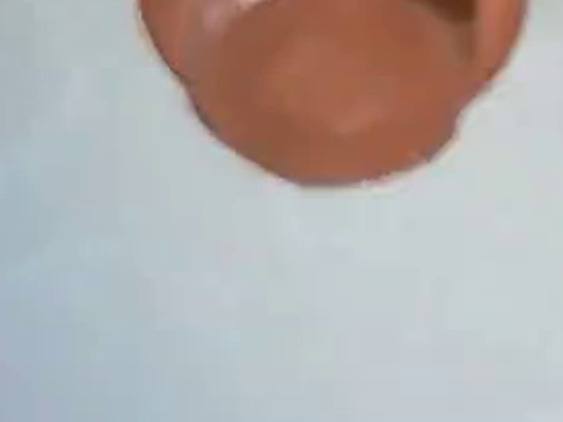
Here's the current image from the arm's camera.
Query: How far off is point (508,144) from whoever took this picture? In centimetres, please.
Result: 24.9 cm.
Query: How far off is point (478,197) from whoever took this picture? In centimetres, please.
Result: 24.5 cm.
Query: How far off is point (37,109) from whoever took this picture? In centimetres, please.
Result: 23.0 cm.
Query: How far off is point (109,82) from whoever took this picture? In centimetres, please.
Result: 23.4 cm.
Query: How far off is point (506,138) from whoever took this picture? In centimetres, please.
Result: 24.9 cm.
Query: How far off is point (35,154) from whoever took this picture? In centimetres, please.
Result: 22.8 cm.
